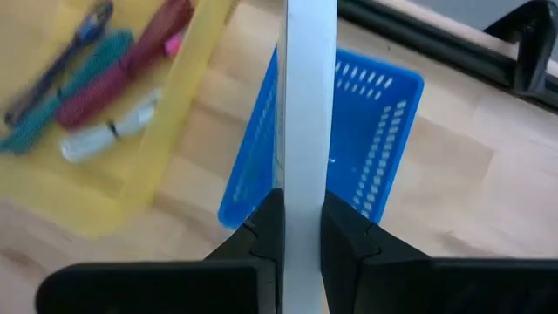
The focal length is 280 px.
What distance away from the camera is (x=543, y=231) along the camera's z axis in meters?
0.255

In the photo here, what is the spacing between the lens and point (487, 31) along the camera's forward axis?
0.278 m

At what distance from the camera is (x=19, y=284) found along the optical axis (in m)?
0.279

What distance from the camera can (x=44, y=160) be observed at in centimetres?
28.2

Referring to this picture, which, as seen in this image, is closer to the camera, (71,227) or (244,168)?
(244,168)

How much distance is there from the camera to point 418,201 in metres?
0.262

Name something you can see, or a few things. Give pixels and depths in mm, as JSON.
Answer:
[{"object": "flat white box", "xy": [309, 113], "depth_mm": 89}]

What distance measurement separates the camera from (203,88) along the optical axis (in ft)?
0.910

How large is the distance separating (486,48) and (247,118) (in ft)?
0.771

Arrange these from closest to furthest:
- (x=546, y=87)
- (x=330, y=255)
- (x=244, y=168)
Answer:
(x=330, y=255)
(x=244, y=168)
(x=546, y=87)

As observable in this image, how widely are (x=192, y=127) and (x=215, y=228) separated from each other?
3.94 inches

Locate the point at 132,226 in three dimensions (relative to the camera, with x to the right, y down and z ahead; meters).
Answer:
(-0.139, 0.068, 0.275)

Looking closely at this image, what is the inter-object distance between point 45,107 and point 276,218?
298 mm

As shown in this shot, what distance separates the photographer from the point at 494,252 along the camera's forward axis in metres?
0.256

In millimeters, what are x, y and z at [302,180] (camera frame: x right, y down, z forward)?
(9, 7, 91)

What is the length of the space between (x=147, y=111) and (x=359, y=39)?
0.685 ft

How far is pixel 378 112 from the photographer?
26.4cm

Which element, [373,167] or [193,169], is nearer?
[373,167]
